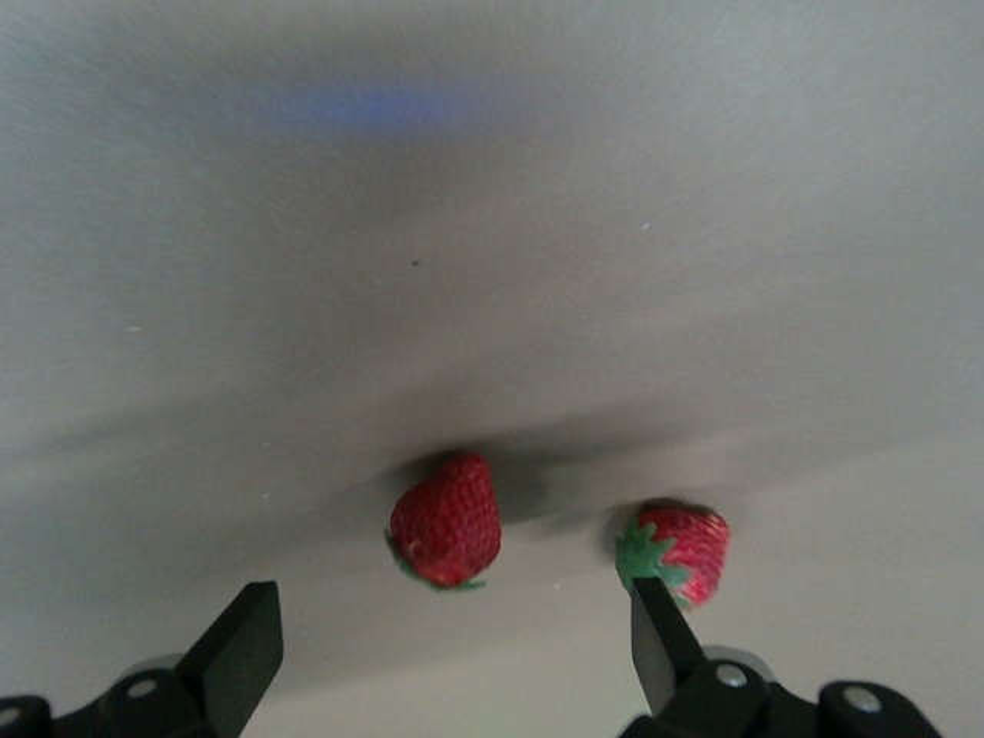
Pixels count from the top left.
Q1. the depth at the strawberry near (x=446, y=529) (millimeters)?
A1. 168 mm.

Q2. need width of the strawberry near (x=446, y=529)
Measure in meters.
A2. 0.033 m.

